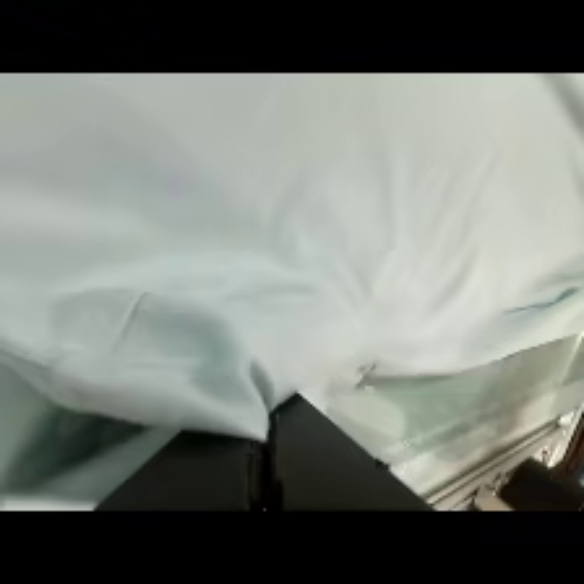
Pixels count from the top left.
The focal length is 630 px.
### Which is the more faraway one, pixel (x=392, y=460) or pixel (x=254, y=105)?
Pixel (x=392, y=460).

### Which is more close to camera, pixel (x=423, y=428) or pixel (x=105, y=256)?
Pixel (x=105, y=256).

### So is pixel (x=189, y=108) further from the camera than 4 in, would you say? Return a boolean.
True

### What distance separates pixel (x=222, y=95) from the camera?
8.0 in.

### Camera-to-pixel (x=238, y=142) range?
8.5 in.

